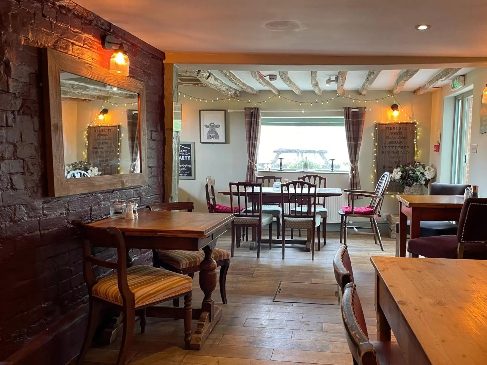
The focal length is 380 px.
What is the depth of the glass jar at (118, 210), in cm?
255.5
